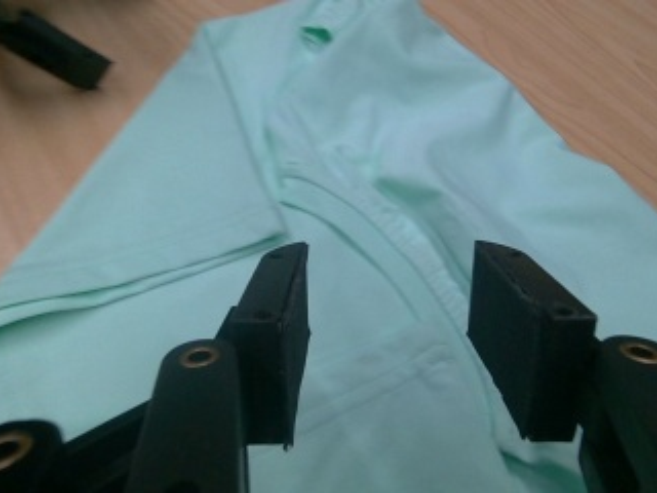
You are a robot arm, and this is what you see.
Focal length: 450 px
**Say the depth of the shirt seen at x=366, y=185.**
0.214 meters

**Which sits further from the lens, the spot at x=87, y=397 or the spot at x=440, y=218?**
the spot at x=440, y=218

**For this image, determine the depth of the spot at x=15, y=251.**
0.194 meters

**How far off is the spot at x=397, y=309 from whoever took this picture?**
0.185 meters

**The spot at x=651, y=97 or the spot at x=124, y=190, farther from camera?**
the spot at x=651, y=97

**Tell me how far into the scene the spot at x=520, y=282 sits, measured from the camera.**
0.080 meters

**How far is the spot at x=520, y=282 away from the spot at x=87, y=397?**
0.158 meters

